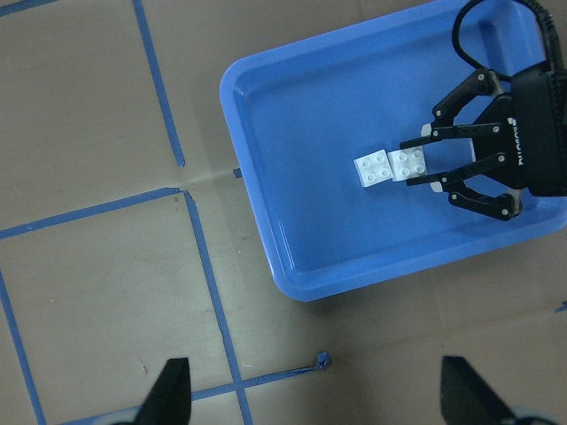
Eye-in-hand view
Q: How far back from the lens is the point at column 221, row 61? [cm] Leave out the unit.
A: 45.8
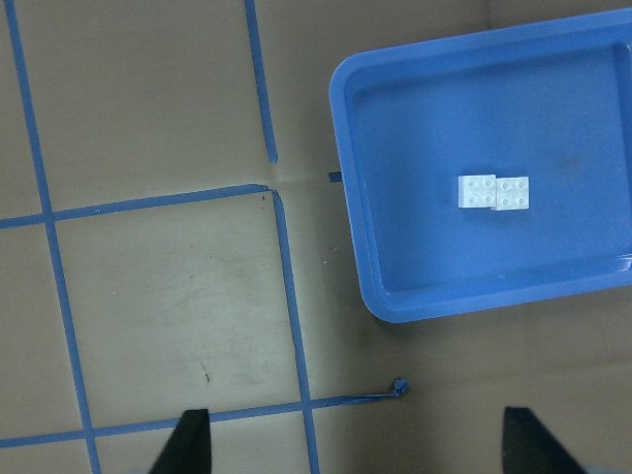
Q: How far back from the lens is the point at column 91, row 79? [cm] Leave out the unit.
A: 49.2
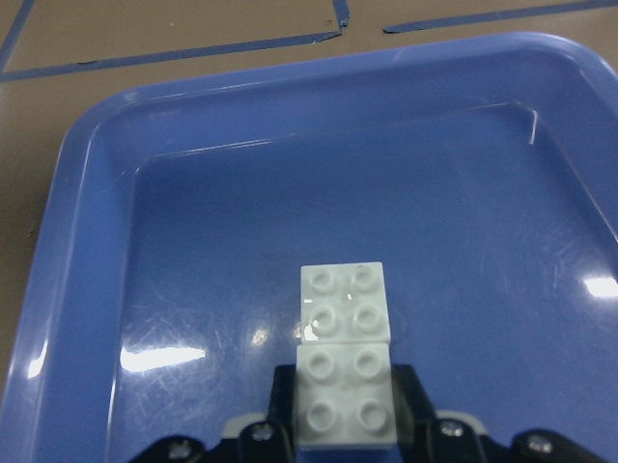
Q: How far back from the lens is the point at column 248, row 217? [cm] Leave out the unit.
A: 21.7
